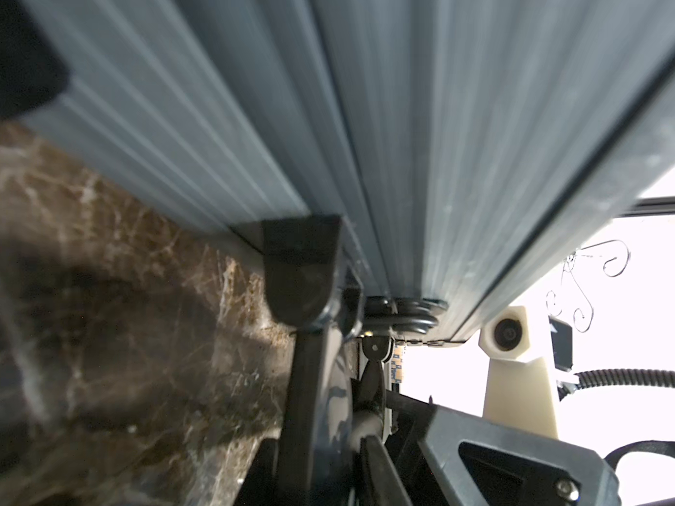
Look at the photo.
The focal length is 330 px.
Input: The spot at (534, 477) and the spot at (578, 230): which is further from the camera?
Output: the spot at (534, 477)
Input: From the camera's point of view, is the spot at (574, 457) more than 20 centimeters away? (yes/no)
Output: no
Input: Which lies at the greater depth: the spot at (341, 389) or the spot at (106, 316)?
Output: the spot at (341, 389)
Input: Can you measure the spot at (574, 457) to the spot at (106, 316)? (Unit: centimetres)
Output: 17.7 centimeters
Input: Is the spot at (153, 405) in excess of 3 centimeters from the lens? (yes/no)
Output: yes
Input: Quick sanity check: the spot at (297, 500) more than 4 centimeters out from the camera? (yes/no)
Output: yes
